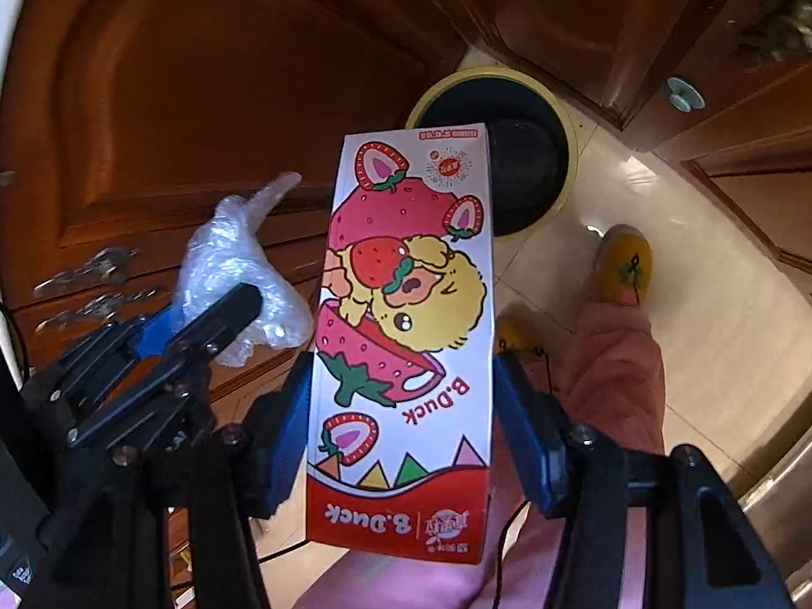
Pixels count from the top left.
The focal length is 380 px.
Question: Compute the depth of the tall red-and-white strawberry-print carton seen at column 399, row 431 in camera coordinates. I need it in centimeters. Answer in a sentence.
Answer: The tall red-and-white strawberry-print carton seen at column 399, row 431 appears at a camera distance of 9.6 cm.

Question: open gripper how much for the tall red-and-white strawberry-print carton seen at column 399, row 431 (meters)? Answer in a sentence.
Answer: The tall red-and-white strawberry-print carton seen at column 399, row 431 is roughly 0.052 m across.

